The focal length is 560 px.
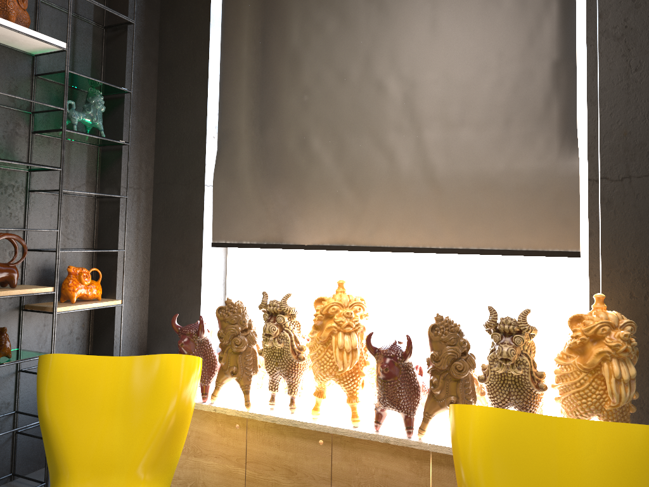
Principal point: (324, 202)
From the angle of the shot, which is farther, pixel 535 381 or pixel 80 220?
pixel 80 220

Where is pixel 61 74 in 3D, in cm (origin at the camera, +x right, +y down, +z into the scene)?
(-151, -74, 322)

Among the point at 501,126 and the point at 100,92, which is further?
the point at 100,92

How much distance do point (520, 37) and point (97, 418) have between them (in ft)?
8.70

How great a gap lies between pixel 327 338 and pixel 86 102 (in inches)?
84.4

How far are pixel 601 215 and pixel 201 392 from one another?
2.09m

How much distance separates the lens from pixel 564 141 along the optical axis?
279cm

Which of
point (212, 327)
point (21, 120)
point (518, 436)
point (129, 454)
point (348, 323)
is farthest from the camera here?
point (212, 327)

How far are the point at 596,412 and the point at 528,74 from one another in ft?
5.40

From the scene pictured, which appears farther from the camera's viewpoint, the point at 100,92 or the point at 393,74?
the point at 100,92

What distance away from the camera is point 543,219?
2.80 m

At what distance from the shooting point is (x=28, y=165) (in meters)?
2.91

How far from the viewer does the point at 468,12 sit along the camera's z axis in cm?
303

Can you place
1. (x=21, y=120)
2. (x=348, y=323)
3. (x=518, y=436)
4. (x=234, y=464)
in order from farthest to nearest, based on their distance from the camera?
(x=21, y=120)
(x=234, y=464)
(x=348, y=323)
(x=518, y=436)

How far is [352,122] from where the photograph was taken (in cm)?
327

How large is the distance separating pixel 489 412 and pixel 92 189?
2905 mm

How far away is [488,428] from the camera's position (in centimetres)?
159

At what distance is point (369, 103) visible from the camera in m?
3.24

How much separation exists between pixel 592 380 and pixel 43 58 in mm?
3287

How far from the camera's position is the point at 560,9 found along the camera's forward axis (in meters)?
2.84

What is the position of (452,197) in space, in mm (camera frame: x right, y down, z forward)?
(682, -28, 2993)

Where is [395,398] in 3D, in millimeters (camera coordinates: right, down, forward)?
(301, 826, 2367)

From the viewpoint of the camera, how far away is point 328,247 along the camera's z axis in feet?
10.8
